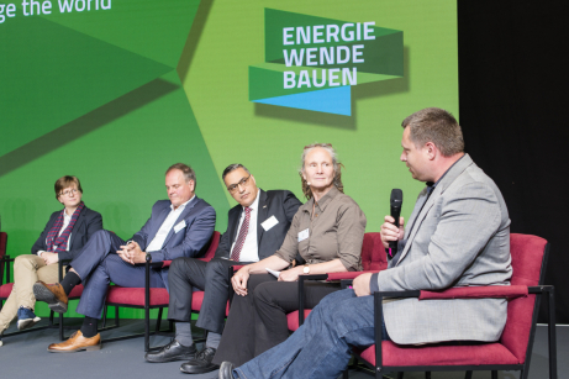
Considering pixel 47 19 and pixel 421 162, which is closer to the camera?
pixel 421 162

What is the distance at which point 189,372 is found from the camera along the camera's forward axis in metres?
3.00

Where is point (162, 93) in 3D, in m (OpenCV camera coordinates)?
(-1.00, -0.79, 4.83)

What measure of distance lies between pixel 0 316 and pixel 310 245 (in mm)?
2192

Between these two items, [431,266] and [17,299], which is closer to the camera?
[431,266]

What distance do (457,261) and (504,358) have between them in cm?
39

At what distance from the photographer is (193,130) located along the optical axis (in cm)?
476

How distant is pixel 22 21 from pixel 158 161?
174 cm

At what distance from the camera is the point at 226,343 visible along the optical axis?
2.77 meters

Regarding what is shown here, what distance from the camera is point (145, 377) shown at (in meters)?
2.92

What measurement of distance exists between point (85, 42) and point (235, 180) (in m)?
2.30

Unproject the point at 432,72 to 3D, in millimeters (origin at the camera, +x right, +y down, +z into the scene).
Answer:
(1080, -856, 4394)

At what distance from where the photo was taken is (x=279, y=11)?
4.65 metres

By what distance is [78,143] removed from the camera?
16.2 feet

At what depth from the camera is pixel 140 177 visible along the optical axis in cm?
483

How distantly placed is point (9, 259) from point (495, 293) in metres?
3.56

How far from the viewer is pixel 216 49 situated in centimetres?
475

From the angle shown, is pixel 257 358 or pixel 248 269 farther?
pixel 248 269

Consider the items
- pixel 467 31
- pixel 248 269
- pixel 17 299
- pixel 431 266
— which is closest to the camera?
pixel 431 266

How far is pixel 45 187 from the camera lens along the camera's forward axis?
4.97 metres

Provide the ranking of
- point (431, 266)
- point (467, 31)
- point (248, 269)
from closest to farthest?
point (431, 266)
point (248, 269)
point (467, 31)

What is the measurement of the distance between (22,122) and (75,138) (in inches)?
20.2

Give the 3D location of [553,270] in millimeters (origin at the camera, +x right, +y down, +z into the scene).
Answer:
(1947, 591, 4350)
